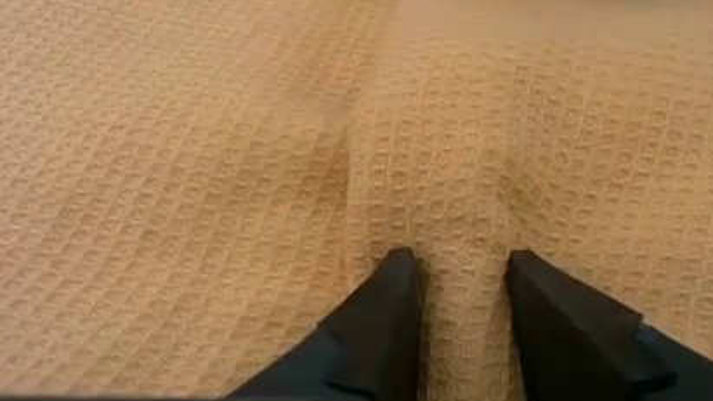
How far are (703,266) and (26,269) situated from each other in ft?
0.444

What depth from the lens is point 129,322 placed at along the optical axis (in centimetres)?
11.4

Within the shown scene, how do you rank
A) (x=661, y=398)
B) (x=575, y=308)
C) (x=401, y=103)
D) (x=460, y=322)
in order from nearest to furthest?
(x=661, y=398) → (x=575, y=308) → (x=460, y=322) → (x=401, y=103)

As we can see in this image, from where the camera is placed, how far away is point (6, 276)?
11.7 centimetres

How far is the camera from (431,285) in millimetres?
103

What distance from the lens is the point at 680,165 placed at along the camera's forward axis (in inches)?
4.67

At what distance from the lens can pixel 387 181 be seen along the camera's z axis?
115 mm

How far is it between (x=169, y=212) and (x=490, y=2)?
3.64 inches

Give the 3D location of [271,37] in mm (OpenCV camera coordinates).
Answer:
(-23, -45, 158)

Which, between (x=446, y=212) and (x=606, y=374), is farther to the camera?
(x=446, y=212)

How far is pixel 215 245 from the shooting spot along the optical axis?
0.403ft

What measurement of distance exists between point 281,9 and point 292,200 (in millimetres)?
66

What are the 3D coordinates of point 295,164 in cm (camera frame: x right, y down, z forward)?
(-1.4, -0.9, 13.4)

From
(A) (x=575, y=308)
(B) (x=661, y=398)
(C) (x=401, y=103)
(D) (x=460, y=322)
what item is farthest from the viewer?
(C) (x=401, y=103)

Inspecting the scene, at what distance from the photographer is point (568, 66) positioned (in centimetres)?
12.8

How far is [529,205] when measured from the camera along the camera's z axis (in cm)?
11.5

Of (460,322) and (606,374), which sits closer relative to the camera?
(606,374)

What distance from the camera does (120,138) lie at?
5.22 inches

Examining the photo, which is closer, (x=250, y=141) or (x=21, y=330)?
(x=21, y=330)

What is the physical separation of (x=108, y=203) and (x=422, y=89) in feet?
0.235

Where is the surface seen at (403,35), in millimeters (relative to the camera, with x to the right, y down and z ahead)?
(12, -40, 135)

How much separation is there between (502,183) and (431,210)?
16 mm

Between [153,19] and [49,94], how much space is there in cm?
3.5
